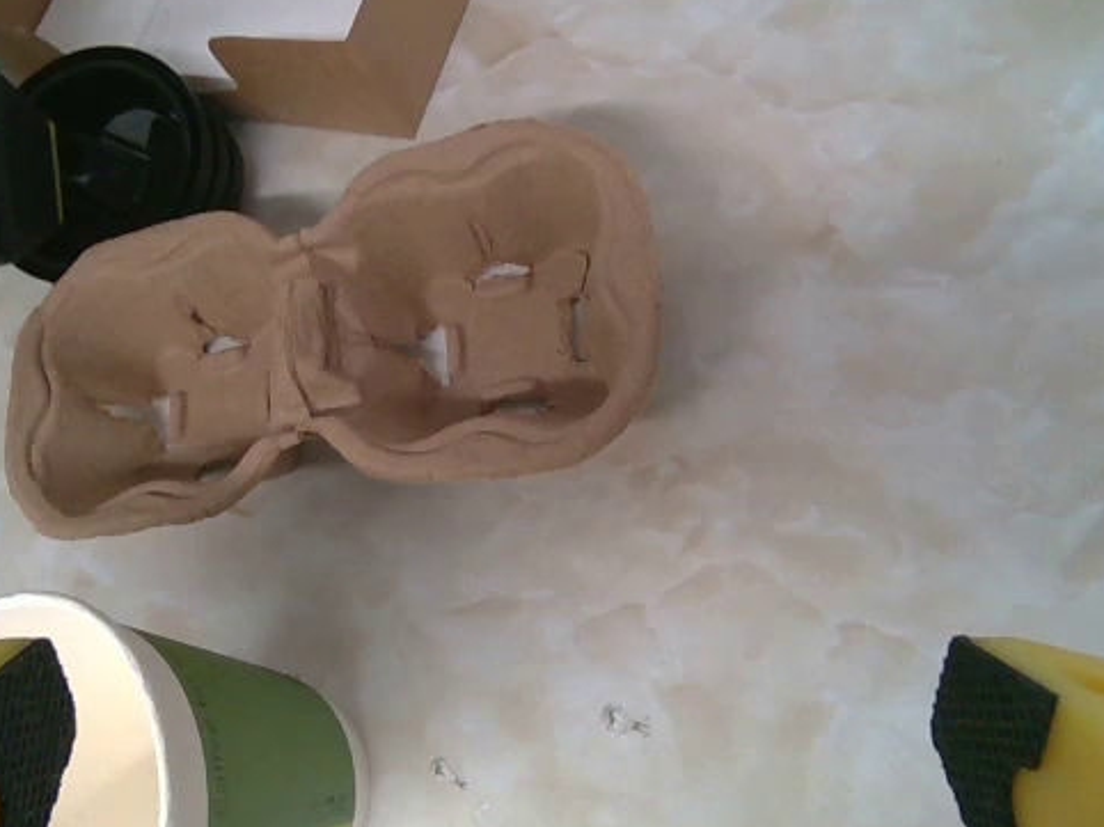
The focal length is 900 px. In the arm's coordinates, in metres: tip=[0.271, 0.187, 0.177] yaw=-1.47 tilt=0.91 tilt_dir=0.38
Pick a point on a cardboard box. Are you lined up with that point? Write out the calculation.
Cardboard box: pixel (369, 81)
Where the gripper would land, going straight down: (709, 713)
Error right in the picture ≈ -0.090 m
Error up in the picture ≈ 0.202 m
Picture right, in the arm's axes = (cos(yaw), sin(yaw)) = (cos(-1.47), sin(-1.47)) = (0.101, -0.995)
Picture up, in the arm's axes = (-sin(yaw), cos(yaw)) = (0.995, 0.101)
Move = error right × picture right + error up × picture up = -0.090 × (0.101, -0.995) + 0.202 × (0.995, 0.101) = (0.192, 0.110) m
Goal = tip + move = (0.271, 0.187) + (0.192, 0.110) = (0.463, 0.297) m
Distance to move = √(0.192² + 0.110²) = 0.221 m
Lined up (within 0.02 m)? 0.221 ≥ 0.02, so no
